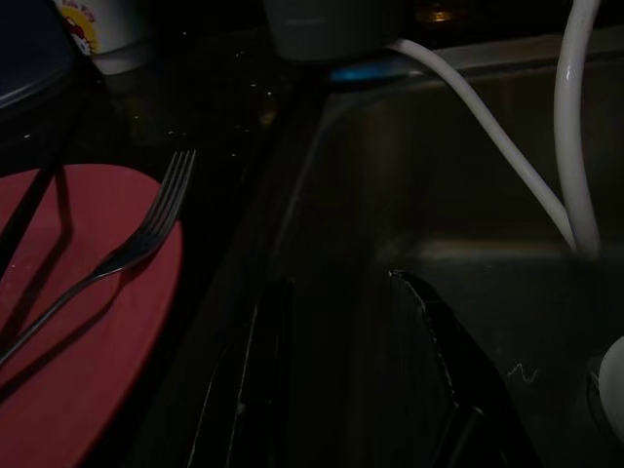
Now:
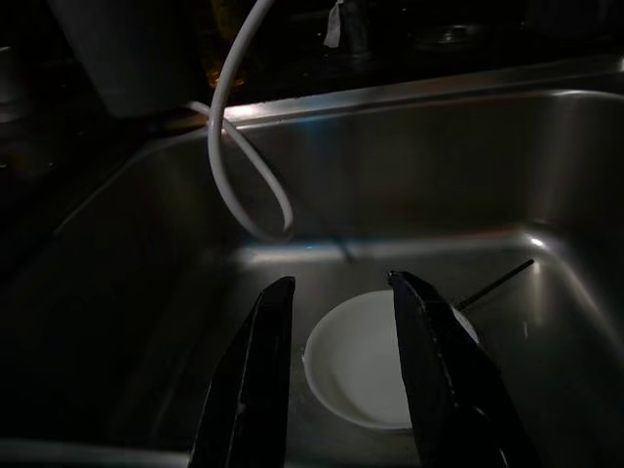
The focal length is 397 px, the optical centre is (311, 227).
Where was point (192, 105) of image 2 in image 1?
[401, 45]
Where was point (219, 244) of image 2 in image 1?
[401, 233]
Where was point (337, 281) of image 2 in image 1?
[576, 290]
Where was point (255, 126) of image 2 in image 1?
[496, 75]
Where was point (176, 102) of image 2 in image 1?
[381, 41]
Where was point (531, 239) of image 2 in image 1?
out of view
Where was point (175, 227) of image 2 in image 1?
[362, 213]
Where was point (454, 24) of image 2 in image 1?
out of view
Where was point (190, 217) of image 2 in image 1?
[378, 200]
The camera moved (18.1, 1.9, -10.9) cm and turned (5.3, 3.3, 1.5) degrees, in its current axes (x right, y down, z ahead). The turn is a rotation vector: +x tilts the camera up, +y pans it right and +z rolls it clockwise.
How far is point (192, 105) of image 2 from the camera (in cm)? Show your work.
Match in image 1: (401, 45)
Lens distortion: small
Corrected for the turn = (401, 45) rotated by (-5.3, -3.3, -1.5) degrees = (370, 88)
Parallax in x = 370 - 192 = 178 px
Pixels from centre = 370 - 311 = 59 px
Depth = (focal length * move right - pixels from centre * move ahead) / parallax = (397 * 18.1 - 59 * (-10.9)) / 178 = (7185.7 - (-643.1)) / 178 = 7828.8 / 178 = 44.0 cm
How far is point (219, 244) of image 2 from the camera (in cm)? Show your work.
Match in image 1: (401, 233)
Lens distortion: small
Corrected for the turn = (401, 233) rotated by (-5.3, -3.3, -1.5) degrees = (378, 268)
Parallax in x = 378 - 219 = 159 px
Pixels from centre = 378 - 311 = 67 px
Depth = (focal length * move right - pixels from centre * move ahead) / parallax = (397 * 18.1 - 67 * (-10.9)) / 159 = (7185.7 - (-730.3)) / 159 = 7916 / 159 = 49.8 cm
